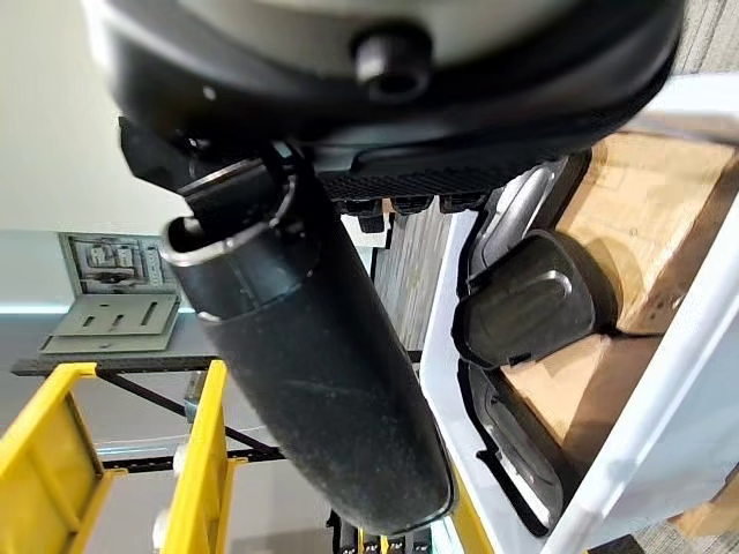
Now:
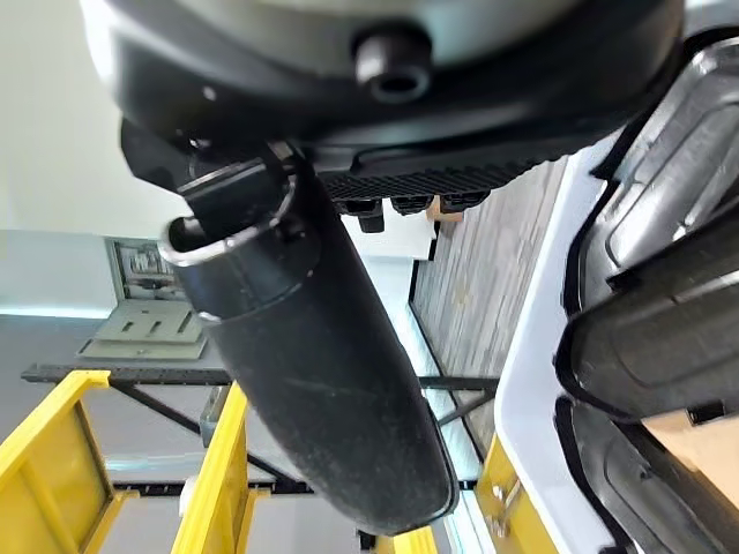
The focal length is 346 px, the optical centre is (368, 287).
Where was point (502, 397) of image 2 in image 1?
[424, 360]
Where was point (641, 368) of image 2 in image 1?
[493, 335]
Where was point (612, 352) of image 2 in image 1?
[481, 326]
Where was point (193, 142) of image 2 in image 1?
on the gripper
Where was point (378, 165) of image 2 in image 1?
on the gripper
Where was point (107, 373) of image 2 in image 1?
[94, 364]
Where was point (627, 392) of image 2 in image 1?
[488, 351]
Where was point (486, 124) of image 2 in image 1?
on the gripper
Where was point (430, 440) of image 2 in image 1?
on the gripper
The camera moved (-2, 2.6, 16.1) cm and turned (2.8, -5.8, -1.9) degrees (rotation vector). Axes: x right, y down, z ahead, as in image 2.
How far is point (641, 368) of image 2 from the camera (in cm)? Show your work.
Same point in image 1: (493, 335)
Lens distortion: small
Without the rotation = (493, 335) rotated by (-2.8, 5.8, 1.9) degrees = (533, 360)
Disparity in x = 533 - 641 = -108 px
Pixels from centre = 533 - 368 = 165 px
Depth = (focal length * move right - pixels from centre * move ahead) / disparity = (346 * (-2) - 165 * 16.1) / (-108) = (-692 - 2656.5) / (-108) = -3348.5 / (-108) = 31.0 cm
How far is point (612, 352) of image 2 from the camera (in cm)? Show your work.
Same point in image 1: (481, 326)
Lens distortion: small
Without the rotation = (481, 326) rotated by (-2.8, 5.8, 1.9) degrees = (520, 350)
Disparity in x = 520 - 612 = -92 px
Pixels from centre = 520 - 368 = 152 px
Depth = (focal length * move right - pixels from centre * move ahead) / disparity = (346 * (-2) - 152 * 16.1) / (-92) = (-692 - 2447.2) / (-92) = -3139.2 / (-92) = 34.1 cm
